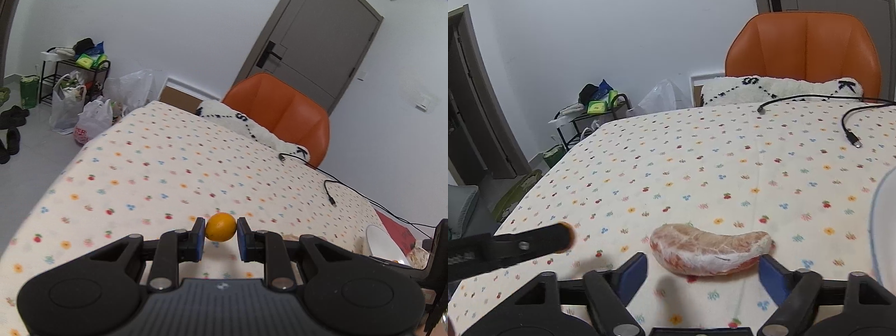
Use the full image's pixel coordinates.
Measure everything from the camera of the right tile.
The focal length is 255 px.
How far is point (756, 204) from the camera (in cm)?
21.1
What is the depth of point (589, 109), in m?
1.563
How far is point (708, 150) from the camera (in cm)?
29.9
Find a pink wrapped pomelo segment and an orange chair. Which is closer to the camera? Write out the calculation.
Pink wrapped pomelo segment: pixel (710, 252), depth ≈ 15.4 cm
Orange chair: pixel (803, 36), depth ≈ 61.0 cm
Depths: 15.4 < 61.0
Closer to the camera: pink wrapped pomelo segment
